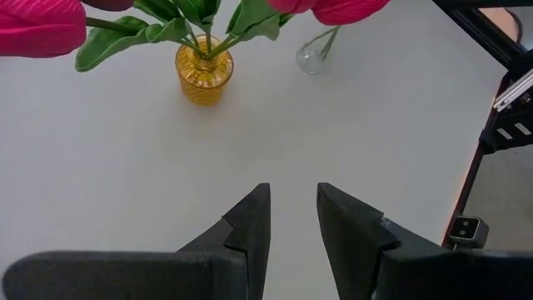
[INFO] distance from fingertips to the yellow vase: 26.7 cm
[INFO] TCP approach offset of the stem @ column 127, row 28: 7.2 cm
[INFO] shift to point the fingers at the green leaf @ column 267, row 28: Left: 1.1 cm, up: 7.2 cm
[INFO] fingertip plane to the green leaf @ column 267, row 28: 10.1 cm
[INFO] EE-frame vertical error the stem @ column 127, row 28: Up: 7.0 cm
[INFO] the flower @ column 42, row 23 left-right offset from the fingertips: Left: 8.5 cm
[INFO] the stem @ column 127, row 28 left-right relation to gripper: Left
